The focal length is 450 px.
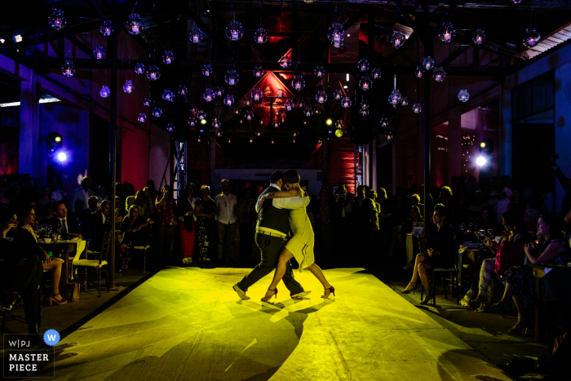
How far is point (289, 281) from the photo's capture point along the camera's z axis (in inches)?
234

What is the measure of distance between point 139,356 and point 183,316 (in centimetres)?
126

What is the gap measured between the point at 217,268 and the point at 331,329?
4.49 metres

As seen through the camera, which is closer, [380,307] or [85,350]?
[85,350]

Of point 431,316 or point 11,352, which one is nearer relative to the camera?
point 11,352

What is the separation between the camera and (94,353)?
3.82 m

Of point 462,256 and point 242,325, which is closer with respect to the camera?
point 242,325

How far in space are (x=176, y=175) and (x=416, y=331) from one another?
51.7ft

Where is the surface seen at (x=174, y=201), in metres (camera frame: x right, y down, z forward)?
(-2.34, 0.24, 9.37)

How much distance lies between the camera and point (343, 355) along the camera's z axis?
3820 mm

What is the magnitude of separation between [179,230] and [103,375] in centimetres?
611

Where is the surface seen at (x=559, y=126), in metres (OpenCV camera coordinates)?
(5.52, -1.30, 8.98)

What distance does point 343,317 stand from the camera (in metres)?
4.99

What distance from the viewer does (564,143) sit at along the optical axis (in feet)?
28.9

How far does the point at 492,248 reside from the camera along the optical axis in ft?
18.1

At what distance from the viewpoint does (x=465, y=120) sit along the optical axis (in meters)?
15.7

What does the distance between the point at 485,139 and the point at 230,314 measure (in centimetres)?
1130

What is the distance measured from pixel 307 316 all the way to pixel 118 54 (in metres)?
13.1

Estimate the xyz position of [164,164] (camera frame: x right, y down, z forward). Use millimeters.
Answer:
(-5835, -1257, 21469)

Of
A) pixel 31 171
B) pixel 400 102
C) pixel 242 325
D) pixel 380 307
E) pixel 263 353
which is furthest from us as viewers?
pixel 31 171

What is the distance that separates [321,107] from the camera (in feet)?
54.5

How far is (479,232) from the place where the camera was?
20.0 ft

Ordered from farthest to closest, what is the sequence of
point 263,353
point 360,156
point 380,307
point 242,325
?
point 360,156, point 380,307, point 242,325, point 263,353
